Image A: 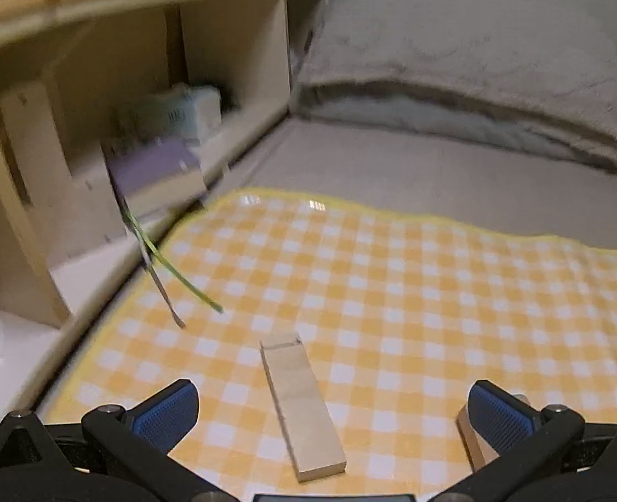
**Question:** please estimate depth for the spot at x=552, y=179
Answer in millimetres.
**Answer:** 665

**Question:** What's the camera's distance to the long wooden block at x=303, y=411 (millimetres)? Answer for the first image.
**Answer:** 277

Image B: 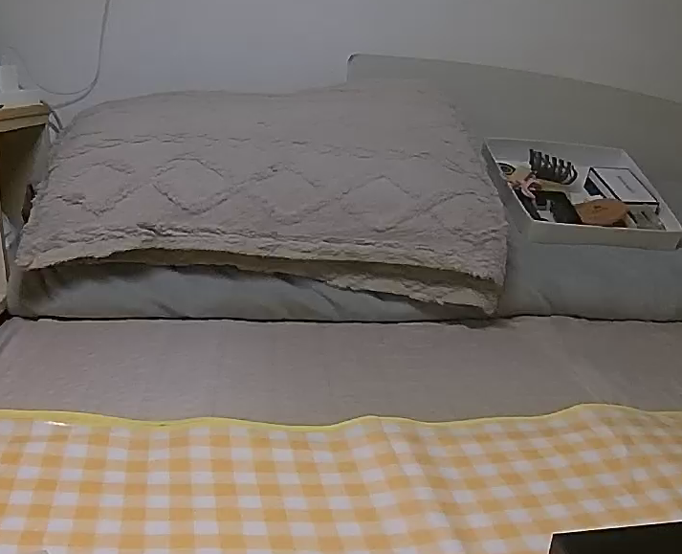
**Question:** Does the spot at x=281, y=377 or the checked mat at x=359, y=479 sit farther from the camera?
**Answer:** spot at x=281, y=377

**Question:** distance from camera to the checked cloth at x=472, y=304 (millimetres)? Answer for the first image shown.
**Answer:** 402

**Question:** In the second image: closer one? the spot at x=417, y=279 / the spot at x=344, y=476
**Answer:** spot at x=344, y=476

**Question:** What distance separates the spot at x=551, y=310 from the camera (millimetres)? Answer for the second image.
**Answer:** 1159

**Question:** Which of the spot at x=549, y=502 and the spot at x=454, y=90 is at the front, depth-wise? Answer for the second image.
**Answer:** spot at x=549, y=502

